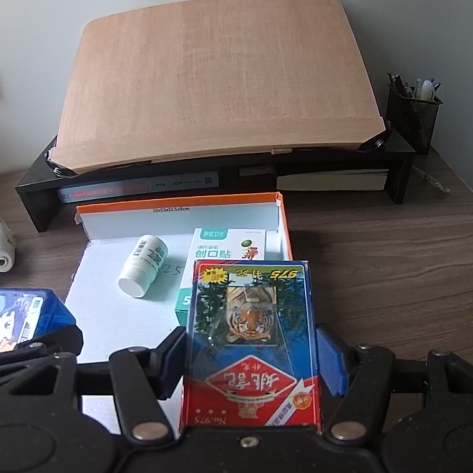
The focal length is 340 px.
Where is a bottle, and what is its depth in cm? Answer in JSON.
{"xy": [139, 270], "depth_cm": 29.4}
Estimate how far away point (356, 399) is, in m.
0.067
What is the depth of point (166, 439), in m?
0.054
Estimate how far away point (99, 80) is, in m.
0.363
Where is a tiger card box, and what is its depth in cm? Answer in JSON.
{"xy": [251, 370], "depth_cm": 12.3}
